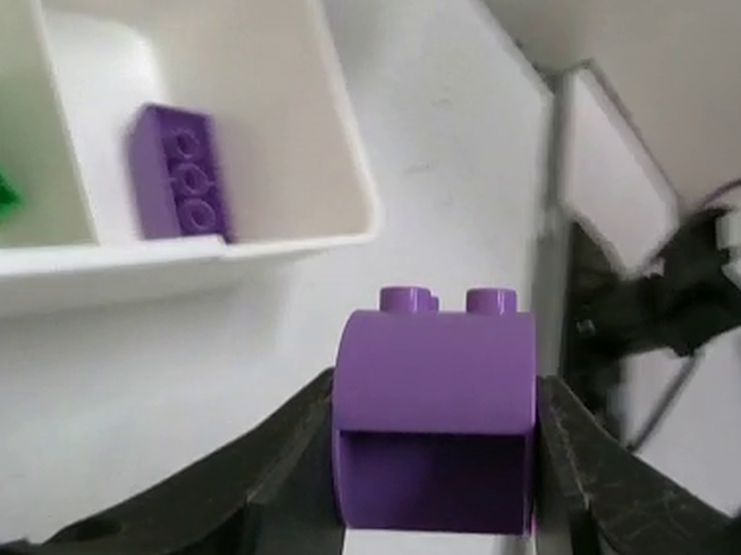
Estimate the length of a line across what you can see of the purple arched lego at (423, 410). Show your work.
Physical size ≈ 3.2 cm
Edge pixels: (332, 410), (534, 410)
Size in the image = 534 - 332 = 202 px
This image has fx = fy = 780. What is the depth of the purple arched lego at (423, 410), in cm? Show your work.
Distance = focal length * physical size / size in the image = 780 * 3.2 / 202 = 12.4 cm
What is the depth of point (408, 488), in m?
0.128
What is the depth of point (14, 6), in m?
0.256
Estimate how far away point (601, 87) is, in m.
0.819
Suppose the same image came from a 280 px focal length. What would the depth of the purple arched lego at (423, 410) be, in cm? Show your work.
Distance = focal length * physical size / size in the image = 280 * 3.2 / 202 = 4.4 cm
